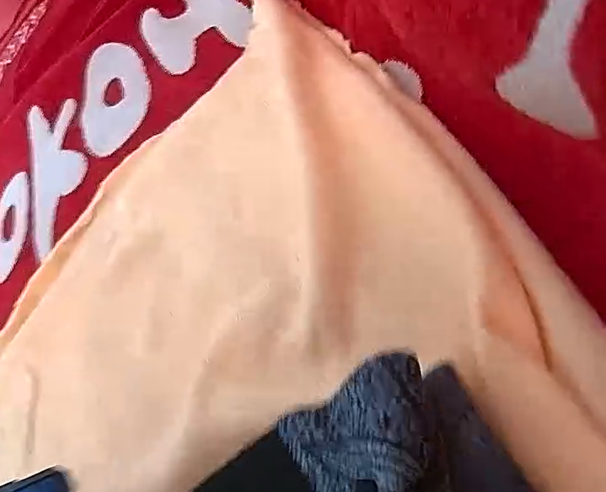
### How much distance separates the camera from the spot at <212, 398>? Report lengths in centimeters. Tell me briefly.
Around 20 cm.

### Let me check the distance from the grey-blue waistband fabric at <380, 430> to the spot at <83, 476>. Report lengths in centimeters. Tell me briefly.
Roughly 18 cm.

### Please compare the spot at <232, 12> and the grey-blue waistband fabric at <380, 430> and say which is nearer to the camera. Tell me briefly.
It looks like the grey-blue waistband fabric at <380, 430> is nearer.

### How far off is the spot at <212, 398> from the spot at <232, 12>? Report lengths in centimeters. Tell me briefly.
Around 26 cm.

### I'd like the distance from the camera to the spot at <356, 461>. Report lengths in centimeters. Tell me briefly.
Close to 12 cm.

